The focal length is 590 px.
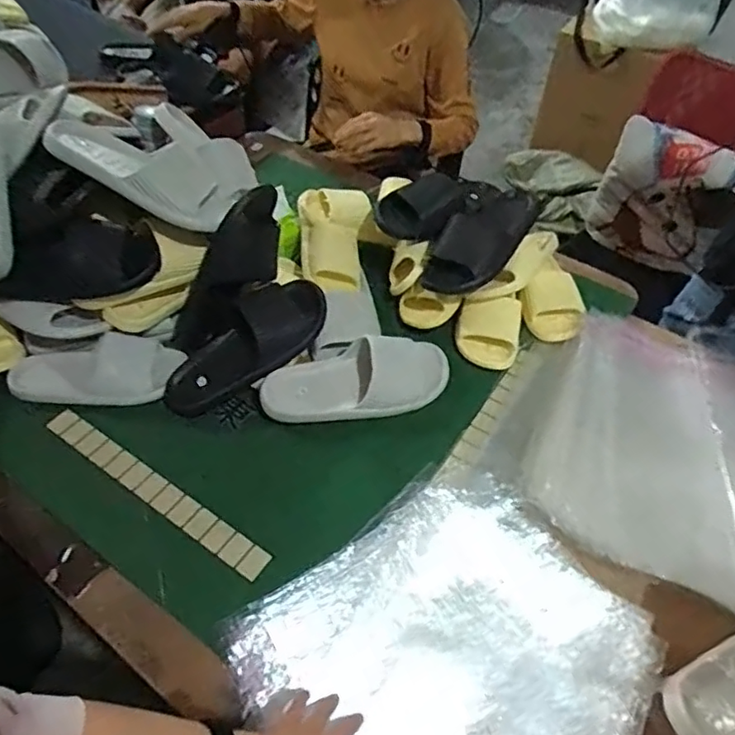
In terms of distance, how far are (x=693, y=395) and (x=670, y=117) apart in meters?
0.86

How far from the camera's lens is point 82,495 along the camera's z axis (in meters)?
0.78

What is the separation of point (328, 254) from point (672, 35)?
5.240 feet

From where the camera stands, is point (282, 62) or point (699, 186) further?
point (282, 62)

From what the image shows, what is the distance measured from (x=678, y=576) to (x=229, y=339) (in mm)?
678

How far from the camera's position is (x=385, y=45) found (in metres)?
1.27

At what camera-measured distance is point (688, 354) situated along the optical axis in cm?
93.3

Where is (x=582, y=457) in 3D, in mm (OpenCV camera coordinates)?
(298, 124, 823)

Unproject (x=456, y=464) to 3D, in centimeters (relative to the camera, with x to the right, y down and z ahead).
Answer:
(12.2, 13.3, 81.6)

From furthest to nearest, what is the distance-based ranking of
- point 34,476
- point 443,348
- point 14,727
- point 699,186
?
point 699,186
point 443,348
point 34,476
point 14,727

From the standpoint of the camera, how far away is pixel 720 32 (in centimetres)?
203.7

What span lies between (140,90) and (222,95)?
267 mm

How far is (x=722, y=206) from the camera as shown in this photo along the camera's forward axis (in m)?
1.35

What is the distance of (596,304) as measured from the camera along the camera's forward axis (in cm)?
102.9

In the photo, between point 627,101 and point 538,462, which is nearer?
point 538,462

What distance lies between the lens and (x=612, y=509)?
78.4 centimetres

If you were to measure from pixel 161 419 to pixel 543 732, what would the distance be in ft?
2.01

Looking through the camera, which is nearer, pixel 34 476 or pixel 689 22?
pixel 34 476

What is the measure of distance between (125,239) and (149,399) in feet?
0.79

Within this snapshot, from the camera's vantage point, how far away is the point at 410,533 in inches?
28.81

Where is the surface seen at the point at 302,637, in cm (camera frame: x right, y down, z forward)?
(-7.2, 30.0, 66.2)

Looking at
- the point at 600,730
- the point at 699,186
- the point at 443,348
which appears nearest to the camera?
the point at 600,730

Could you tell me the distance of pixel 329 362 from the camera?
2.899 ft
